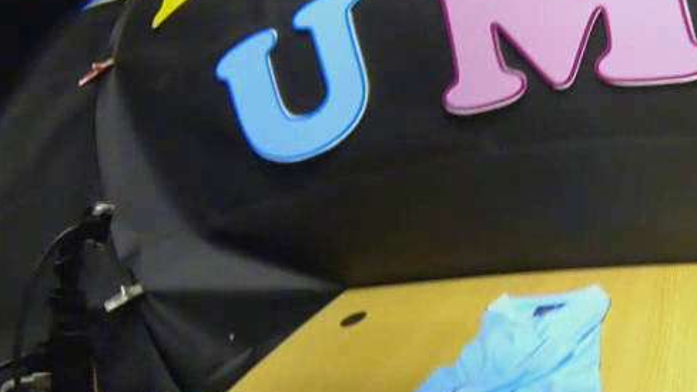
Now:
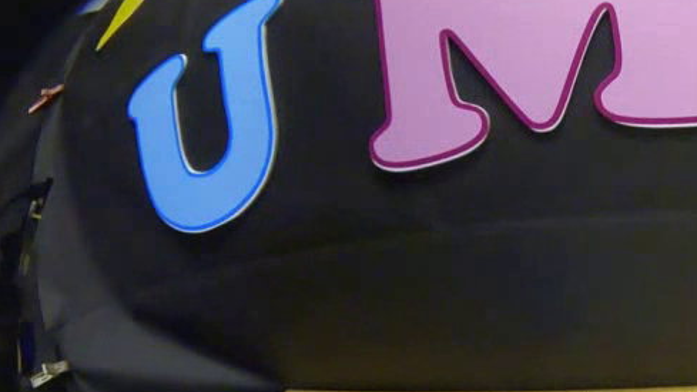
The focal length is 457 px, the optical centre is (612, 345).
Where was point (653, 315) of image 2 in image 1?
[638, 211]
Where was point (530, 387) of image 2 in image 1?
[551, 267]
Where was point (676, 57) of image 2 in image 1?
[647, 39]
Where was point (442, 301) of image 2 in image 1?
[489, 203]
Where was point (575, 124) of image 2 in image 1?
[582, 83]
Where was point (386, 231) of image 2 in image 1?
[450, 155]
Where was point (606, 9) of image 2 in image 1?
[601, 9]
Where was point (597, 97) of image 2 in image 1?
[596, 66]
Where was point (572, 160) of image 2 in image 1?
[581, 105]
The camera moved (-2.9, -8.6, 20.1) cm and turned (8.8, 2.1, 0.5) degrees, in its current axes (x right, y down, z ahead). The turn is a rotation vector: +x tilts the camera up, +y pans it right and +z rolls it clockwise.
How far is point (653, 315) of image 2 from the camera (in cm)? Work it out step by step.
In image 1: (638, 211)
Lens distortion: too large to triangulate
Estimated depth ≈ 46.8 cm
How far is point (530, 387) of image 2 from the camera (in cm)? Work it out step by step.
In image 1: (551, 267)
Lens distortion: too large to triangulate
Estimated depth ≈ 54.1 cm
